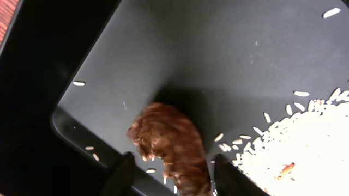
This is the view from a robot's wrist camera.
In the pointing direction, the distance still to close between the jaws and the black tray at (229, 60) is 0.022 m.
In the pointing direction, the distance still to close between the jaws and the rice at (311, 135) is 0.010 m.
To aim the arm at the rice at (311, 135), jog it 0.078 m right and 0.009 m up.
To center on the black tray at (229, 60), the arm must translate right.
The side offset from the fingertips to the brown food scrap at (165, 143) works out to 0.004 m left.
